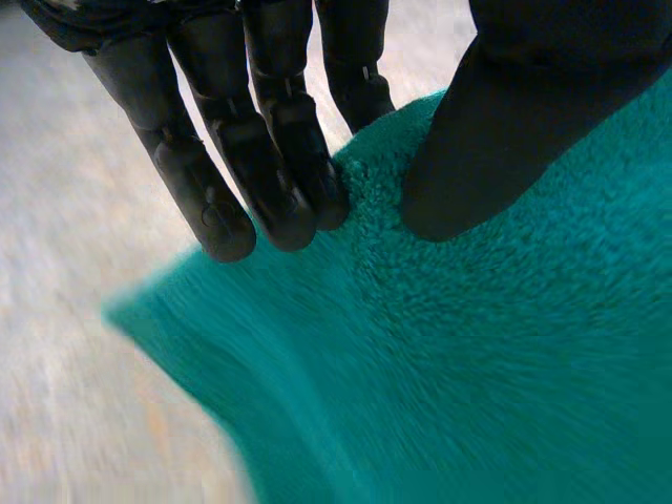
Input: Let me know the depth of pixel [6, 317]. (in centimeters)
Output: 59.3 centimeters.
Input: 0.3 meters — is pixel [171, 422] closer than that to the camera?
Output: No.
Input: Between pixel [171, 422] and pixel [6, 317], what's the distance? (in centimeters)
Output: 30.6 centimeters.
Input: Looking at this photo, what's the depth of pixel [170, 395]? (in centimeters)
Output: 53.4 centimeters.
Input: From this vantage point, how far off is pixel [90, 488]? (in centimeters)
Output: 48.3 centimeters.
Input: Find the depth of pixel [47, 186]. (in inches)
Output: 28.1 inches.
